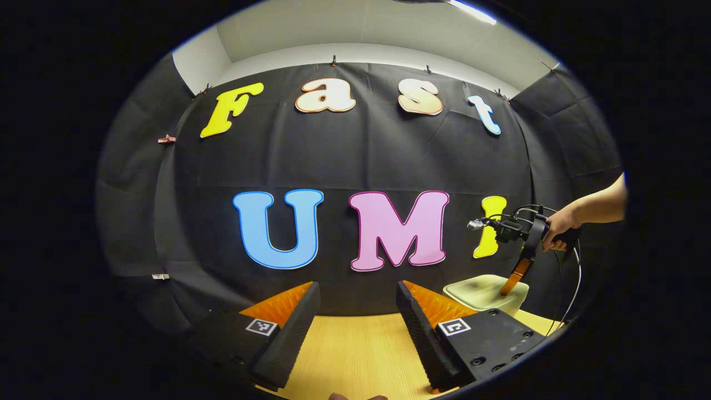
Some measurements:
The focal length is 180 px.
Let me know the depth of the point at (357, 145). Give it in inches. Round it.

21 in

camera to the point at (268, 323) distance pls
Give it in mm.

62 mm

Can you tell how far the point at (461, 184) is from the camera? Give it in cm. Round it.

57 cm

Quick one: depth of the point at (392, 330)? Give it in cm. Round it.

52 cm

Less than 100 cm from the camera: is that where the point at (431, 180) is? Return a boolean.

true

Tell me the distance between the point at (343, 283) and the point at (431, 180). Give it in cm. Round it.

52 cm

